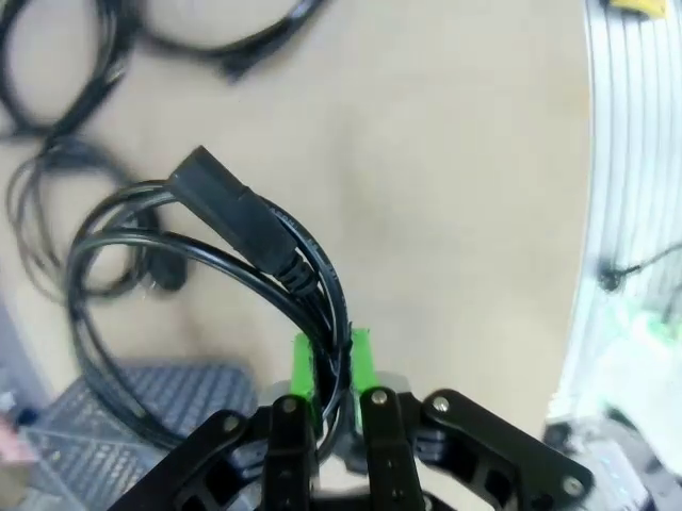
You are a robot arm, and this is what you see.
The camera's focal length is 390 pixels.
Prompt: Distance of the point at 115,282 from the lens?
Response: 30.6 cm

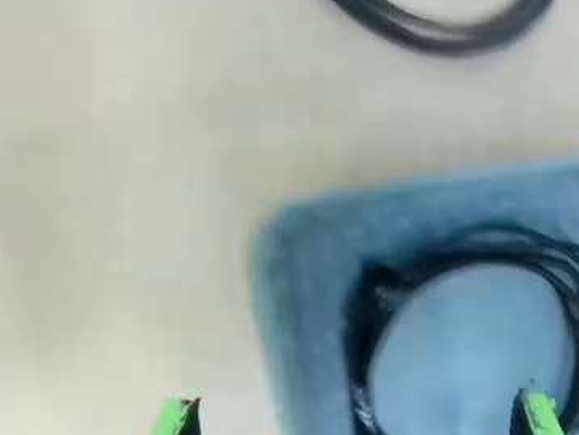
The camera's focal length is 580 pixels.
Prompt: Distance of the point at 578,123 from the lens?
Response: 32.9 cm

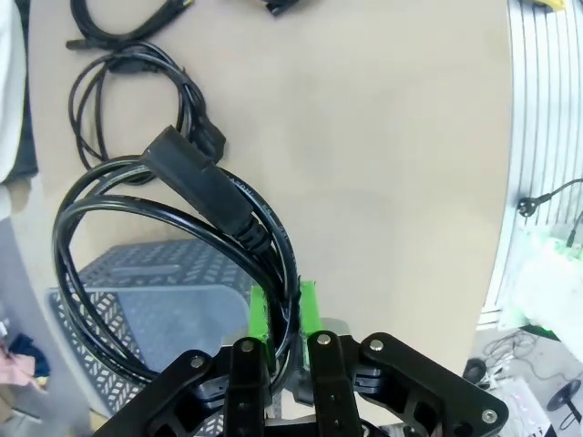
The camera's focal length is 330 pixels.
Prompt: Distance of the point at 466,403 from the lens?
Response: 7.3 cm

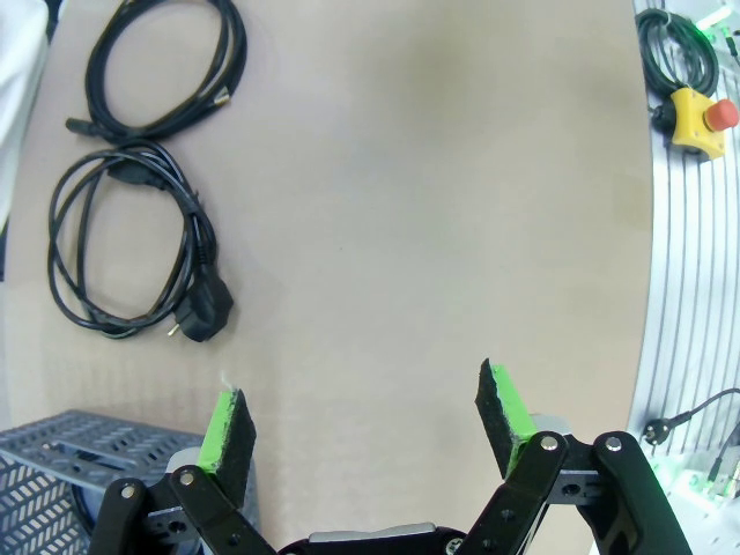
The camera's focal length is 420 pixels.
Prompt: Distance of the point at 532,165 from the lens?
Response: 29.7 cm

